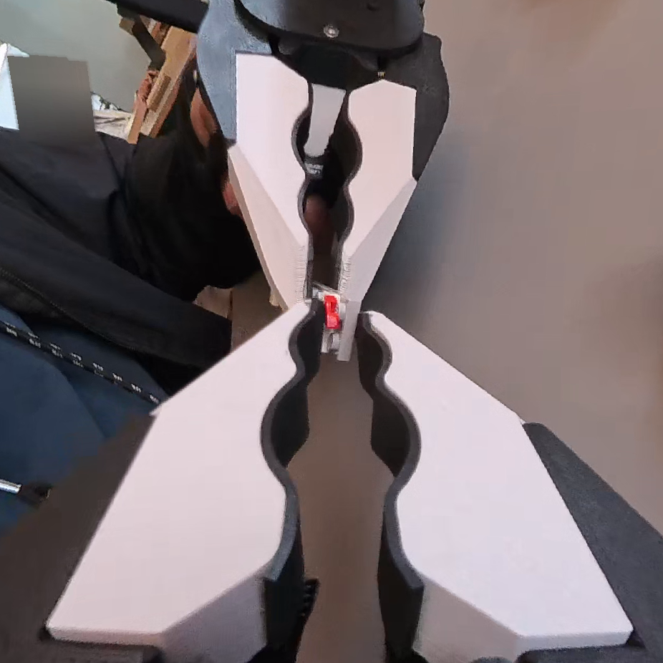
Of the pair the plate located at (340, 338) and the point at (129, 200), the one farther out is the point at (129, 200).
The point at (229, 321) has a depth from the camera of 44.0 centimetres.
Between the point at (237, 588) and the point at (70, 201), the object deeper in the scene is the point at (70, 201).
